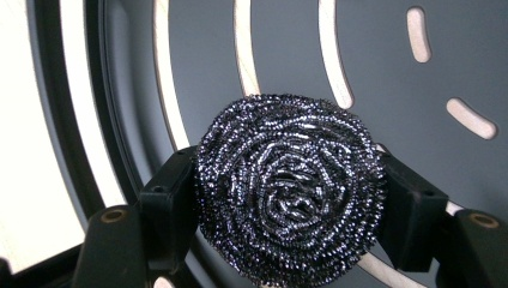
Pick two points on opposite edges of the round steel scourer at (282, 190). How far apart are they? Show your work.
Actual span ~ 5.6 cm
Endpoints: (197, 190), (385, 190)
Apparent span = 385 - 197 = 188 px
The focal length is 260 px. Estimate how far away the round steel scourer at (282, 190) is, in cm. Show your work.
Depth = focal length * actual span / apparent span = 260 * 5.6 / 188 = 7.7 cm
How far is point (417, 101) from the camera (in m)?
0.121
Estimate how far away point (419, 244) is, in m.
0.069
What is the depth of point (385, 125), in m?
0.122
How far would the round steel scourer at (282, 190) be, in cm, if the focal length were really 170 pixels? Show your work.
Depth = focal length * actual span / apparent span = 170 * 5.6 / 188 = 5.1 cm
